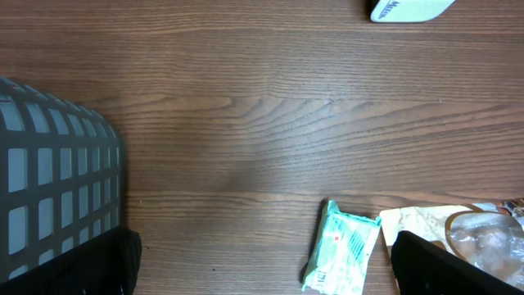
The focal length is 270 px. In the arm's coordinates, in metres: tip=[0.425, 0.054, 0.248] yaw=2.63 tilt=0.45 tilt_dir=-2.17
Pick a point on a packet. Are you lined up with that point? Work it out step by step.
Packet: at (348, 232)
Going straight down, the gripper lands at: (254, 172)
Gap right in the image: about 0.115 m
Gap up in the image: about -0.071 m
Image right, in the arm's axes = (cos(yaw), sin(yaw)) = (cos(2.63), sin(2.63)) = (-0.872, 0.490)
Image up, in the arm's axes = (-sin(yaw), cos(yaw)) = (-0.490, -0.872)
Move = gap right * image right + gap up * image up = 0.115 * (-0.872, 0.490) + (-0.071) * (-0.490, -0.872) = (-0.065, 0.118) m
Goal = tip + move = (0.425, 0.054) + (-0.065, 0.118) = (0.360, 0.172) m
Length of the move = sqrt((-0.065)^2 + 0.118^2) = 0.135 m
Lined up (within 0.02 m)? 0.135 >= 0.02, so no
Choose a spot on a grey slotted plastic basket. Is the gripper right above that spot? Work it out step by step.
Grey slotted plastic basket: at (62, 159)
Going straight down, the gripper lands at: (254, 172)
Gap right in the image: about -0.144 m
Gap up in the image: about 0.024 m
Image right, in the arm's axes = (cos(yaw), sin(yaw)) = (cos(2.63), sin(2.63)) = (-0.872, 0.490)
Image up, in the arm's axes = (-sin(yaw), cos(yaw)) = (-0.490, -0.872)
Move = gap right * image right + gap up * image up = -0.144 * (-0.872, 0.490) + 0.024 * (-0.490, -0.872) = (0.114, -0.091) m
Goal = tip + move = (0.425, 0.054) + (0.114, -0.091) = (0.539, -0.037) m
Length of the move = sqrt(0.114^2 + (-0.091)^2) = 0.146 m
Lined up (within 0.02 m)? 0.146 >= 0.02, so no
